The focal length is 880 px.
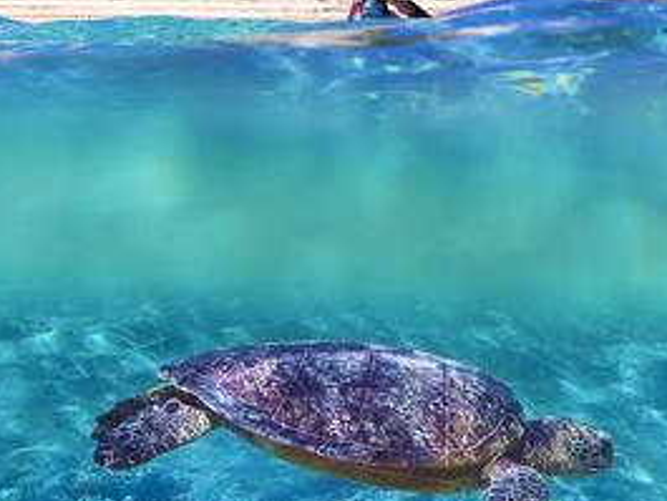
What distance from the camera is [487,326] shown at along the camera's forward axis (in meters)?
15.7

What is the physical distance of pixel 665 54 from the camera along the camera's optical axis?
40.6 feet

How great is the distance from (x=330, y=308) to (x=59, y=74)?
8106 mm

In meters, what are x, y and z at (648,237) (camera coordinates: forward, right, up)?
(24.68, 9.02, 0.36)

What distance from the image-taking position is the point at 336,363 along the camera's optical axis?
20.4 feet

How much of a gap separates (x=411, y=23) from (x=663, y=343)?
20.6ft

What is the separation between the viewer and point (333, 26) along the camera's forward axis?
1195cm

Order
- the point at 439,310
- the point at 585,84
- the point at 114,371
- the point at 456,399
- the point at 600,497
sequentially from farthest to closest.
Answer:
the point at 439,310, the point at 585,84, the point at 114,371, the point at 600,497, the point at 456,399

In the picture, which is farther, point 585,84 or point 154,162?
point 154,162

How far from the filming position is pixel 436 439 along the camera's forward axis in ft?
19.0

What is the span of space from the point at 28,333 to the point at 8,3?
4896mm

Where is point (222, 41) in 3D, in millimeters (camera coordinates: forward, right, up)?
(12570, -1543, 2958)

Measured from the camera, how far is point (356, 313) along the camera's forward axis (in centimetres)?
1828

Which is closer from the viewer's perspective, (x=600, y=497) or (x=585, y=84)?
(x=600, y=497)

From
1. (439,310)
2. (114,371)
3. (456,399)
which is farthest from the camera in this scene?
(439,310)

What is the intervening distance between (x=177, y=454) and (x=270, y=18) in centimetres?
653

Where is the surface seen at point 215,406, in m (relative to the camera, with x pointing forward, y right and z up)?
(6.13, -0.80, -1.07)

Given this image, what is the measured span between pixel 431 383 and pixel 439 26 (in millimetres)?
7081

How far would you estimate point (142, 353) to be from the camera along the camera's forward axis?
452 inches

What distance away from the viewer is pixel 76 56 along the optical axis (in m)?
13.2

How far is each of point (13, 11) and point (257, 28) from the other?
3.64 meters

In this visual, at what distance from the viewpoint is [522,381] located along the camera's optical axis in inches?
427

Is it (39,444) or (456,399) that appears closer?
(456,399)
